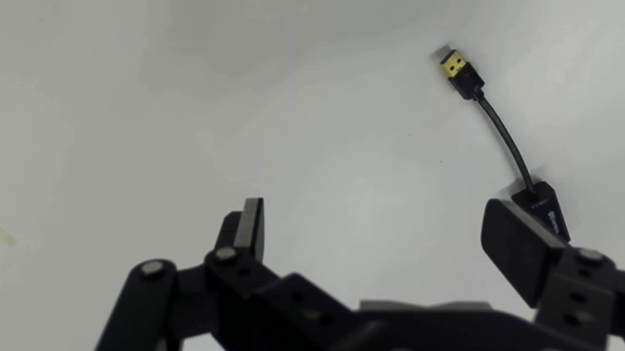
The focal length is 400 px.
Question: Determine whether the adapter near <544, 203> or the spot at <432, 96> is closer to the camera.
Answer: The spot at <432, 96>

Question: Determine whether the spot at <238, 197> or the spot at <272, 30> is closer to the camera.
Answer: The spot at <272, 30>

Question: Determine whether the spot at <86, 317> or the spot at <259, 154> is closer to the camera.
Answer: The spot at <259, 154>

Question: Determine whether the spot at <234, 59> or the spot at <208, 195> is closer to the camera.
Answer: The spot at <234, 59>

